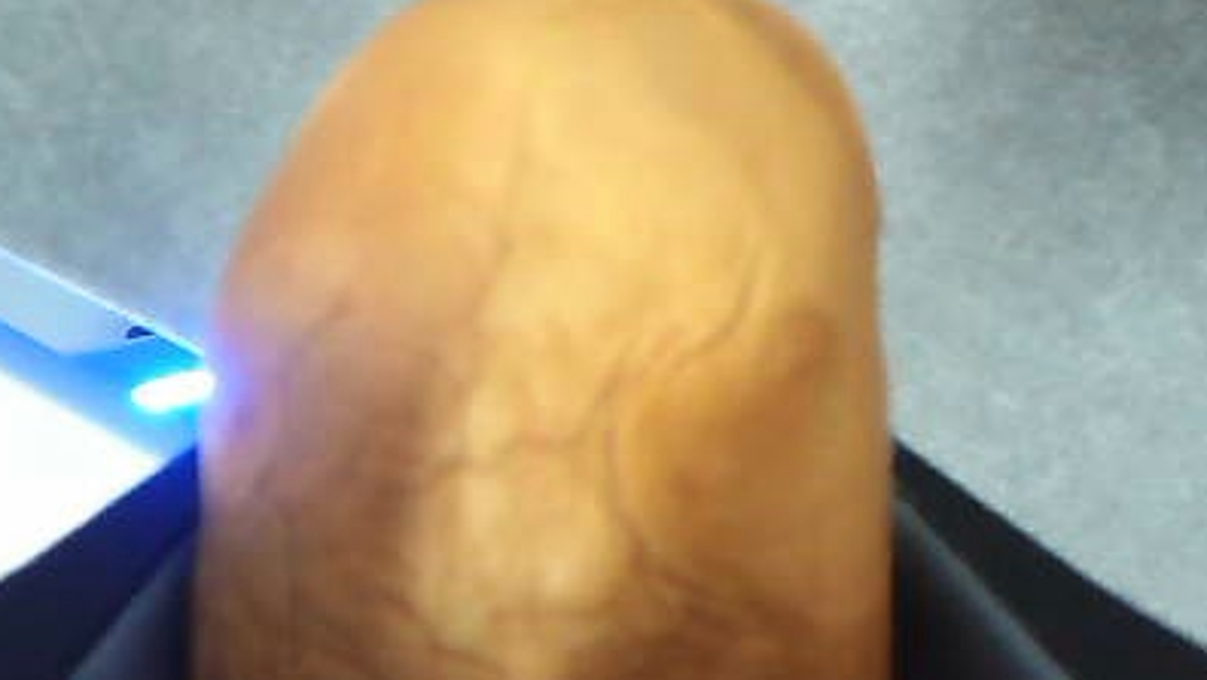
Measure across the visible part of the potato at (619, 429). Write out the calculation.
Real size: about 4.9 cm
Opposite edges: (208, 429), (888, 429)
Apparent size = 888 - 208 = 680 px
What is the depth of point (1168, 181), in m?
0.26
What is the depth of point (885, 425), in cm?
10.2
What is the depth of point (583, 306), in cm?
8.6
